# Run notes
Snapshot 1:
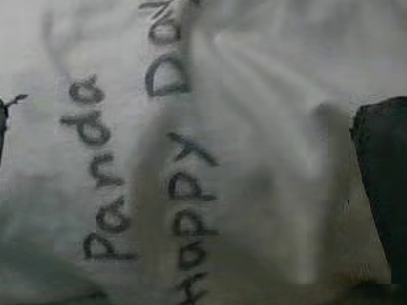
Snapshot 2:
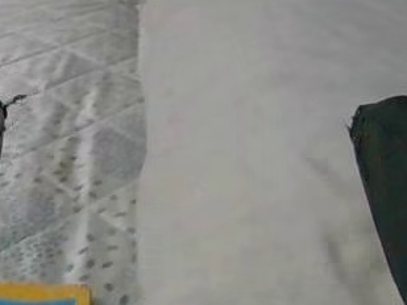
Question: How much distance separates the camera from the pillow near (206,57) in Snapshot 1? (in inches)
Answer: roughly 9.6 in

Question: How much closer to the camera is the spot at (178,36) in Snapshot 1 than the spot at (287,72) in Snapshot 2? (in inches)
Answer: 2.9 in

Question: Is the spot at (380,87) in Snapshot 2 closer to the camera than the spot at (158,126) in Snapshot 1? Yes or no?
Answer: no

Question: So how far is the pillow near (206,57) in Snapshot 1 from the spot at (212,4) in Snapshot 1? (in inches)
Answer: roughly 1.2 in

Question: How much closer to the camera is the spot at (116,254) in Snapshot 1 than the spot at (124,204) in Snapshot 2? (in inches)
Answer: 8.0 in

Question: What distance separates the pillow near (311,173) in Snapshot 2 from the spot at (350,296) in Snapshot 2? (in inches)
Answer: roughly 2.3 in

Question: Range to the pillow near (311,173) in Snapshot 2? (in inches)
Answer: roughly 9.9 in

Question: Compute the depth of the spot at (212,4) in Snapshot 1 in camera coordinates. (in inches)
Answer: roughly 10.1 in

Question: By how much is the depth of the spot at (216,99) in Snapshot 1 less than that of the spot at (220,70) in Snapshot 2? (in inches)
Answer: 4.7 in

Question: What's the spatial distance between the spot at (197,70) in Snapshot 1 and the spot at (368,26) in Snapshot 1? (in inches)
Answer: roughly 4.0 in

